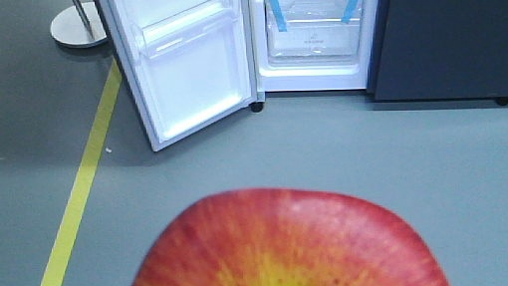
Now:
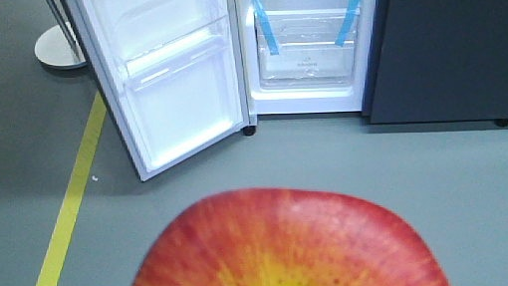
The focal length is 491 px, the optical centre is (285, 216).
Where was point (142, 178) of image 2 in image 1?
[155, 149]
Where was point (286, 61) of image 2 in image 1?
[294, 38]
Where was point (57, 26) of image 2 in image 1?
[72, 6]
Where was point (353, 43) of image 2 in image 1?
[358, 21]
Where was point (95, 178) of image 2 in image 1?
[108, 150]
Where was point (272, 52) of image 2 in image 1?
[280, 29]
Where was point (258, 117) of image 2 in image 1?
[266, 94]
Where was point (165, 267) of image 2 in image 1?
on the gripper
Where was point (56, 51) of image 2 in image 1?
[71, 30]
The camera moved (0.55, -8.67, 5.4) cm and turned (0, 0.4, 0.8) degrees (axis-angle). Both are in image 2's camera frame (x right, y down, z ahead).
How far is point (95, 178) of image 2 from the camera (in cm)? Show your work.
In image 1: (108, 150)
Lens distortion: small
Without the rotation = (108, 150) rotated by (0, -0.4, -0.8) degrees = (103, 152)
Parallax in y = 152 - 178 = -26 px
Pixels from centre = 152 - 216 = -64 px
Depth = (focal length * move down - pixels from centre * move ahead) / parallax = (491 * (-8.67) - (-64) * 5.4) / (-26) = (-4256.97 - (-345.6)) / (-26) = -3911.37 / (-26) = 150.4 cm
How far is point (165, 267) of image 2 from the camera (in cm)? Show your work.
In image 1: it moves with the camera, so can't triangulate
Depth: about 8.9 cm
